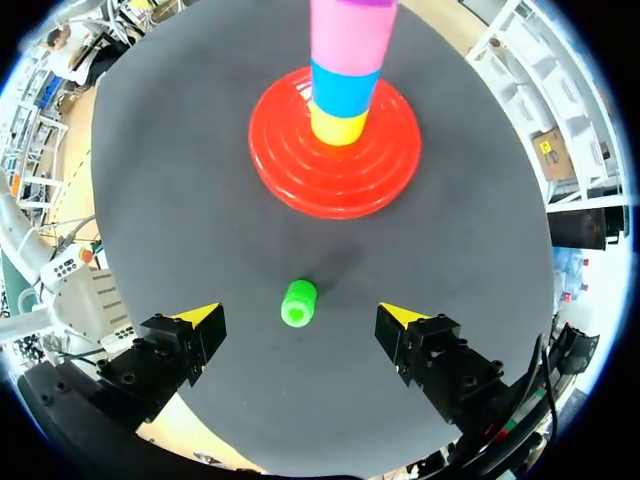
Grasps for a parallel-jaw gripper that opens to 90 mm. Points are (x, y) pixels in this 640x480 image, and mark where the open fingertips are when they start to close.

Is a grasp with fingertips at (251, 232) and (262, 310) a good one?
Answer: No

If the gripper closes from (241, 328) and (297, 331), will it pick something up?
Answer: No

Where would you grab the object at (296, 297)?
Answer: [[275, 290], [326, 306]]

